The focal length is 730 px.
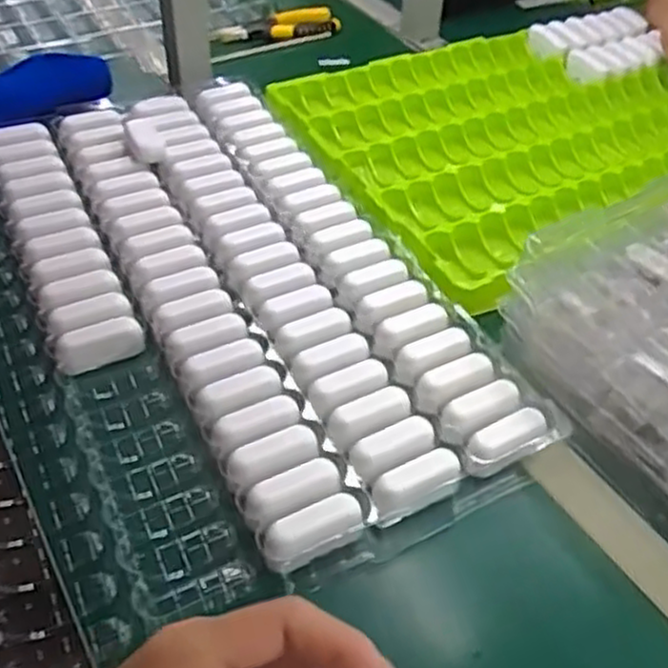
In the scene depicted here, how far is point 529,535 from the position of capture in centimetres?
49.8

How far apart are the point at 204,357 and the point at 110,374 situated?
78 millimetres

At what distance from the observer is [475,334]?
1.883 feet

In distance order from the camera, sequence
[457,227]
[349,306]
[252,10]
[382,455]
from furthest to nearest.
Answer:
[252,10]
[457,227]
[349,306]
[382,455]

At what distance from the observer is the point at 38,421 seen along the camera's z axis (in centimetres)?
53.1

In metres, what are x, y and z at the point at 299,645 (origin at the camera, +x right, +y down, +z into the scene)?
(-0.012, 0.109, 0.262)

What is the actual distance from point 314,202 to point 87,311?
231 mm

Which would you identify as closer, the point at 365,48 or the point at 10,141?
the point at 10,141

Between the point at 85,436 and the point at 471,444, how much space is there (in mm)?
265

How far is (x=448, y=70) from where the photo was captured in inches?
35.86

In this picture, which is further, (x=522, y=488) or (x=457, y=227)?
(x=457, y=227)

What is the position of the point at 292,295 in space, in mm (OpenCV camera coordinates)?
(-34, -31, 599)

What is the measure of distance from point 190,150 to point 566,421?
0.458 m

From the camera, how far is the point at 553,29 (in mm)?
972

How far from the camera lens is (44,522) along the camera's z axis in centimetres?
47.9

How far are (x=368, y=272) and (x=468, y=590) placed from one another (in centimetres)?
26.5

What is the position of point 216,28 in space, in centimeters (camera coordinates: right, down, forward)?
(-15.7, -41.1, 97.6)

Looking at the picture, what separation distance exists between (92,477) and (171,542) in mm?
71

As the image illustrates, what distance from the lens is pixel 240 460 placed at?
1.601 feet

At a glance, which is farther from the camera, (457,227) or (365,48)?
(365,48)

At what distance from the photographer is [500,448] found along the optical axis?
496 millimetres

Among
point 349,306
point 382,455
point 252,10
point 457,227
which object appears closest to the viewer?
point 382,455

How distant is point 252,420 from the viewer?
1.678 ft
